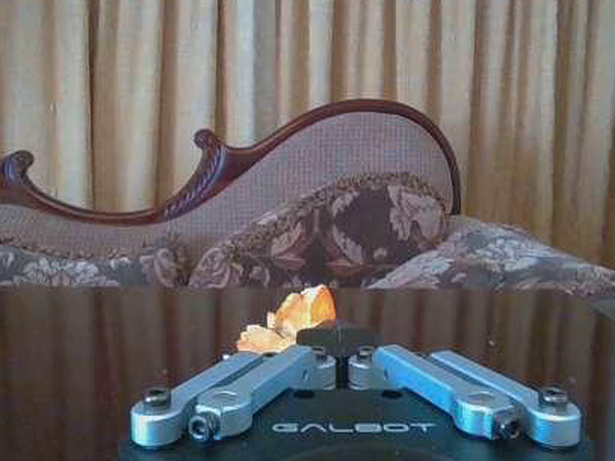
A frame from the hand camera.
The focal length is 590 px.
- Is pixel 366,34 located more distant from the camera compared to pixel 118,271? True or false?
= true
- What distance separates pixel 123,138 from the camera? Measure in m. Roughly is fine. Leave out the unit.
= 2.3
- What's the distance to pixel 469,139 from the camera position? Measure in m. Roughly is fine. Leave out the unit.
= 2.4
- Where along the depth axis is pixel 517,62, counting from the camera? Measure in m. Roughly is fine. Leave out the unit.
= 2.4
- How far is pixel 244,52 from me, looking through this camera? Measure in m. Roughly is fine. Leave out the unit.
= 2.2
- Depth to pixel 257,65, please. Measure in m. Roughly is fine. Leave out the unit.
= 2.3
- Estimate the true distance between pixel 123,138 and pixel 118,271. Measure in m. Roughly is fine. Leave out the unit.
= 0.9
